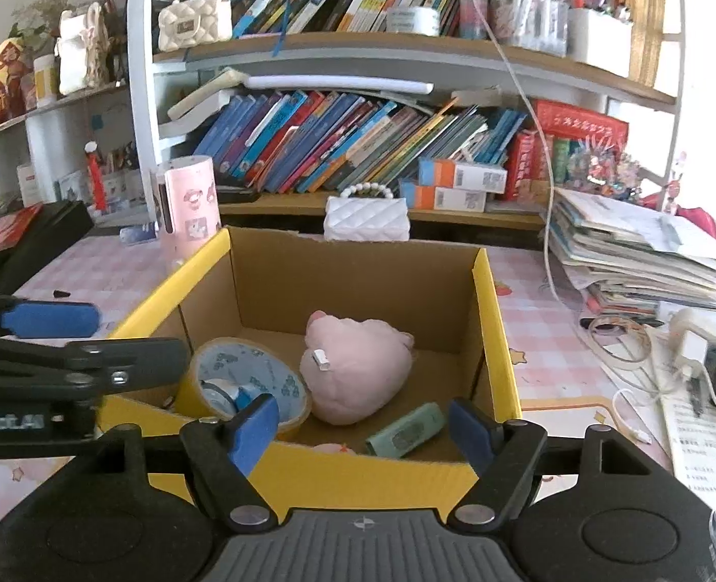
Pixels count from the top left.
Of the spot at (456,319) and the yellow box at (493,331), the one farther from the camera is the spot at (456,319).
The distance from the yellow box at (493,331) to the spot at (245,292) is 250 millimetres.
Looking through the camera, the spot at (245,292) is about 378 millimetres away.
